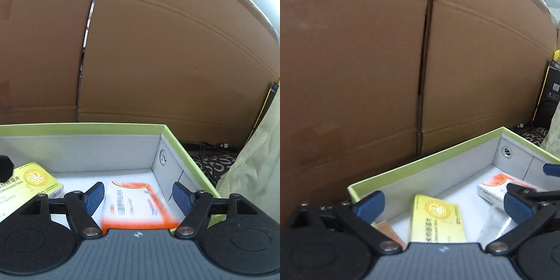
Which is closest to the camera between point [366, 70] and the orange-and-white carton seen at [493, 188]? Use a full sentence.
Of the orange-and-white carton seen at [493, 188] and point [366, 70], the one nearer the lens is point [366, 70].

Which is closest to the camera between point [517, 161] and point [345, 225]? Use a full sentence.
Of point [345, 225] and point [517, 161], the one nearer the lens is point [345, 225].

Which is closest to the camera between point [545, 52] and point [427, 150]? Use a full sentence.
Of point [427, 150] and point [545, 52], the one nearer the lens is point [427, 150].

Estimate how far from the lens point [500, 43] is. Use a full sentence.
The camera sees point [500, 43] at a depth of 32.9 cm.

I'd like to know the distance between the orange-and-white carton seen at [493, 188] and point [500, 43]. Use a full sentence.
The actual distance between the orange-and-white carton seen at [493, 188] and point [500, 43] is close to 29.3 cm.

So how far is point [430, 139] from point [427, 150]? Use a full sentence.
The distance of point [430, 139] from point [427, 150] is about 2.2 cm.

